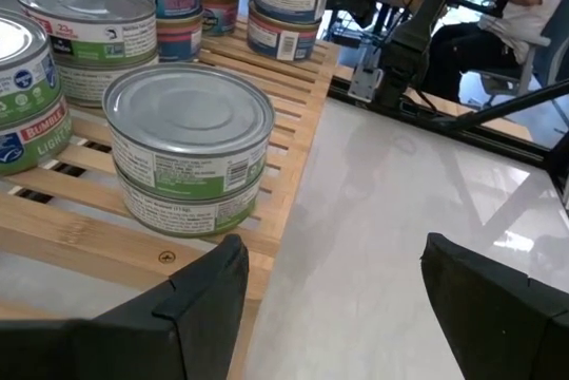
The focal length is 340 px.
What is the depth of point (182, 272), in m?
0.08
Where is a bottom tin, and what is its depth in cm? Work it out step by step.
Pixel: (178, 217)
Edges: (125, 200), (253, 208)
Span in pixels = √((253 - 125)² + (208 - 200)²) = 128 px
True span ≈ 7.4 cm
Distance from the camera = focal length × true span / span in pixels = 340 × 7.4 / 128 = 19.7 cm
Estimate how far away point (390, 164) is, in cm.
59.5
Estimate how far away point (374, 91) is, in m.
0.71
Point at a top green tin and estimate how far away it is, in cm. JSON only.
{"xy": [101, 31], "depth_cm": 22.9}
